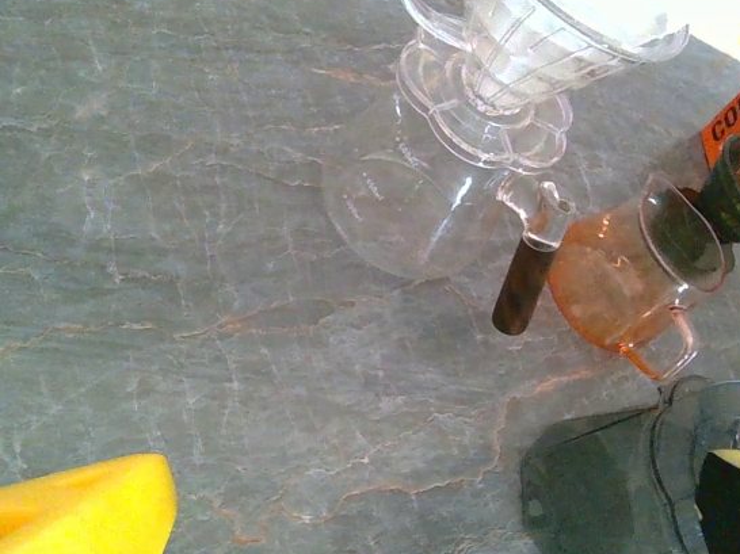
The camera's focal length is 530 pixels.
**Question:** How far across, left or right, is the brown handle @ (531,263) from the jaws?
1) 51 mm left 2) 51 mm right
**Answer:** 2)

**Question:** How far away along the pointing direction is the brown handle @ (531,263) from the gripper fingertips?
1) 187 mm 2) 422 mm 3) 281 mm
**Answer:** 1)

